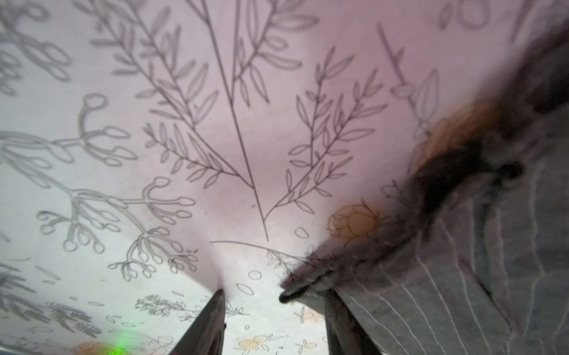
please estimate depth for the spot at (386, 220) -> 0.074 metres from the camera.
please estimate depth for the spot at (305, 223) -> 0.071 metres from the camera.
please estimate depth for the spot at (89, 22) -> 0.039 metres from the camera.
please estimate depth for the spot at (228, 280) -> 0.086 metres from the camera.
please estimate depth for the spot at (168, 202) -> 0.062 metres from the camera.
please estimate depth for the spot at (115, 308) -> 0.092 metres from the camera.
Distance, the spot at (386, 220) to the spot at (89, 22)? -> 0.095 metres
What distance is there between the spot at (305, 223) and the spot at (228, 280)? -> Around 0.042 metres.
